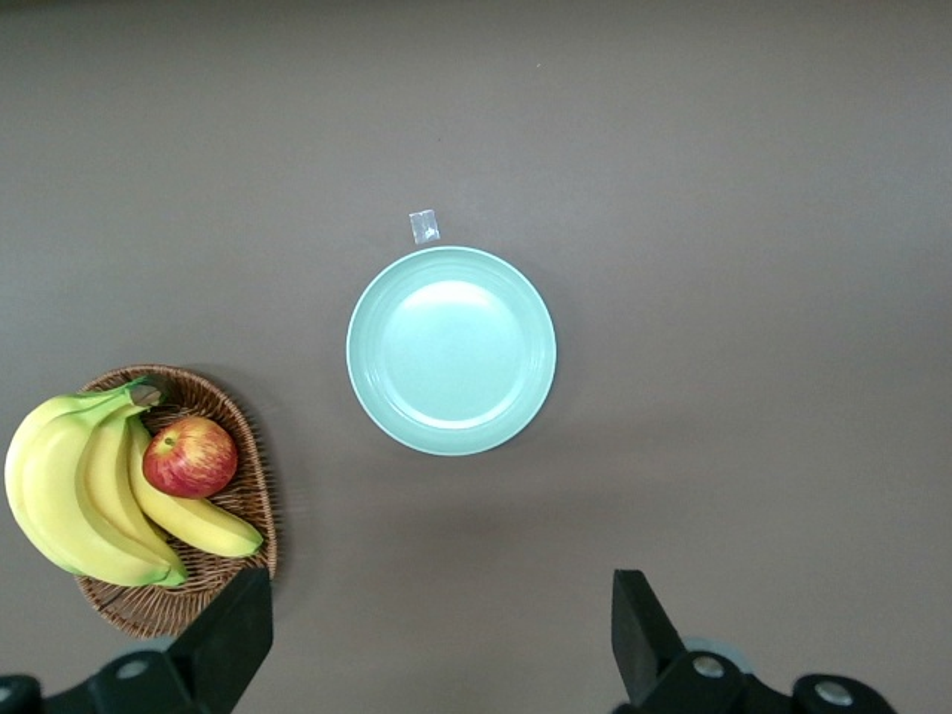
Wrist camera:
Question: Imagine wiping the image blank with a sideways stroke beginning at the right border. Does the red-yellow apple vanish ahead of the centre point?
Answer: no

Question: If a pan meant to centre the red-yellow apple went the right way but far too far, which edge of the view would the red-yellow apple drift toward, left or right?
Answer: right

